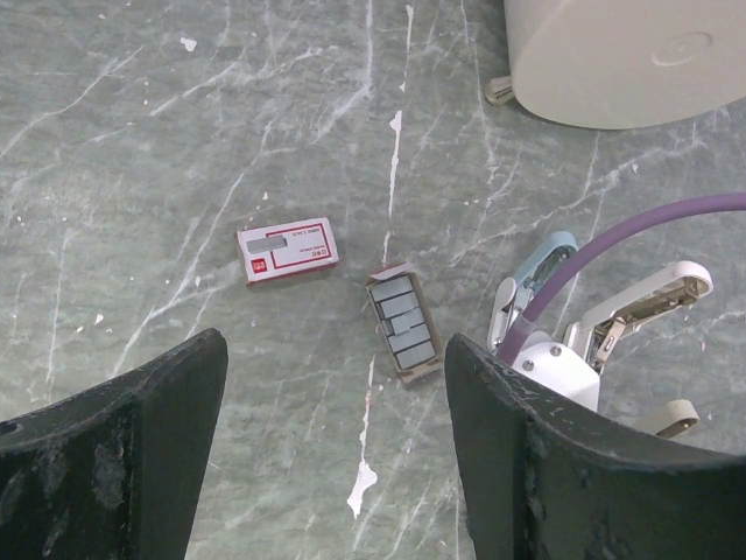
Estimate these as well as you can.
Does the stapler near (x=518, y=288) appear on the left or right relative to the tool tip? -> right
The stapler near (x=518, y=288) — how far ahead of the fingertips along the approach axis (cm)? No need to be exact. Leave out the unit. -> 17
